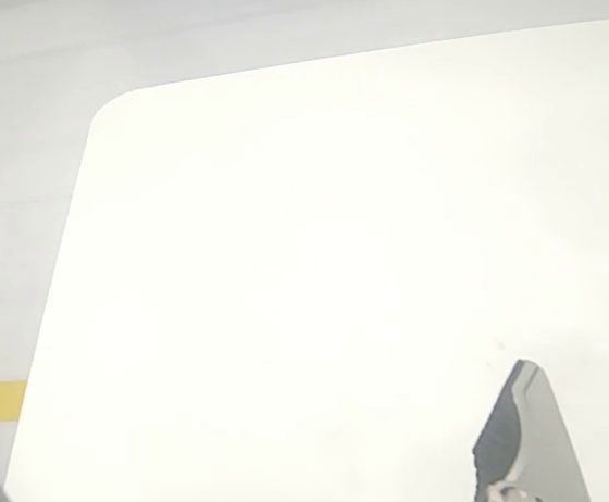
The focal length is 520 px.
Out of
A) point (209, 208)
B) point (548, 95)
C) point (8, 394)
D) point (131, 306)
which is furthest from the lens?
point (8, 394)

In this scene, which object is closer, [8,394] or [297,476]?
[297,476]

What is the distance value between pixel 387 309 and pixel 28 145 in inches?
69.44

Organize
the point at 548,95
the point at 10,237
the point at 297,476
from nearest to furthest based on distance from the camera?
1. the point at 297,476
2. the point at 548,95
3. the point at 10,237

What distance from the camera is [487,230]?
1.263ft

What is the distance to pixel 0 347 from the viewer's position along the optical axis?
3.829 feet

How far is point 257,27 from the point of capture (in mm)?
2112

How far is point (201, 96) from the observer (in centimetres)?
53.7

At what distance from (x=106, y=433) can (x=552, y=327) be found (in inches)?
10.93

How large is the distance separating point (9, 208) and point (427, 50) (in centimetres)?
140.4

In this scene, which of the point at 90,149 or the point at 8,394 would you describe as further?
the point at 8,394

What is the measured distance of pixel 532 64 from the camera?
1.714 ft

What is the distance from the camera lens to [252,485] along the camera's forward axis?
10.50 inches

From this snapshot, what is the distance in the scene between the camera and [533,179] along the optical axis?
0.42 m

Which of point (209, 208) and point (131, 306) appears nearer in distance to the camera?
point (131, 306)

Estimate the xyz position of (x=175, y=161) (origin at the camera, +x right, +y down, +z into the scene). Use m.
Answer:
(-0.114, -0.079, 0.469)

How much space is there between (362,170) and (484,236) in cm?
11.2

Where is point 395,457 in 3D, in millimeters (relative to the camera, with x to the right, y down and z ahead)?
(50, 111, 274)

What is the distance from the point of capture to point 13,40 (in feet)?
7.64

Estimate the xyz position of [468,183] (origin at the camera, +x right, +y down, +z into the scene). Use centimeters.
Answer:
(12.2, -4.9, 42.1)

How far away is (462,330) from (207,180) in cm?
24.0

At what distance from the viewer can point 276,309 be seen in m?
0.35

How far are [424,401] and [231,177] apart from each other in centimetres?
24.8
